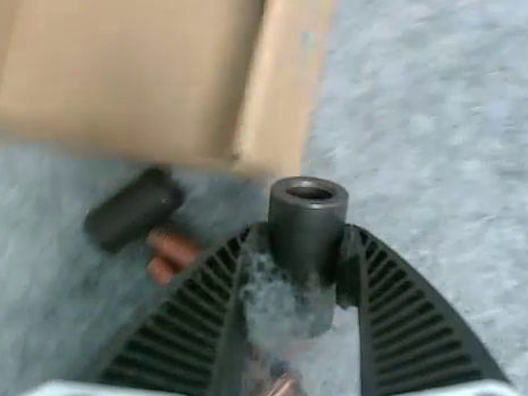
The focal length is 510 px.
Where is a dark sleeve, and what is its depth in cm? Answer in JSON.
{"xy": [308, 210], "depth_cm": 11.0}
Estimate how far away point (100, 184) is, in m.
0.208
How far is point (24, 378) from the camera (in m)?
0.198
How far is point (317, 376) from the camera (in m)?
0.175
